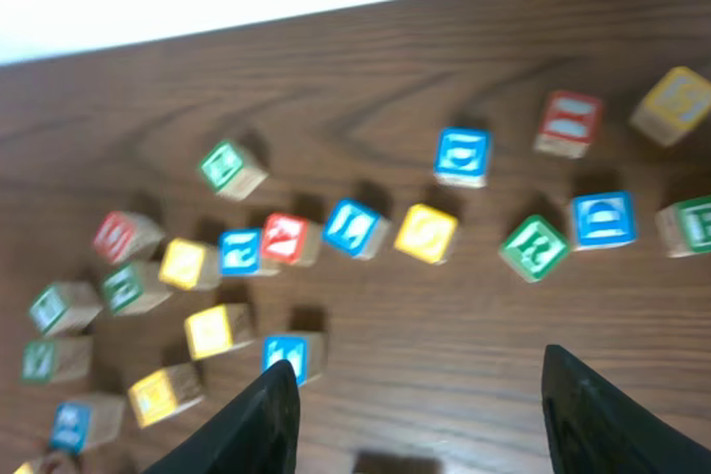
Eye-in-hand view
Prompt: In the image, which direction should the yellow block @ (685, 96) be nudged to increase its distance from the yellow cube @ (428, 229), right or left?
Response: right

Prompt: Which would survive longer if the image were gradually cropped from the left: the blue cube @ (601, 211) or the yellow cube @ (428, 229)?
Response: the blue cube

Prompt: If you scanned the image starting at its right edge, which would you reach last, the yellow block @ (685, 96) or the green cube @ (533, 250)?
Response: the green cube

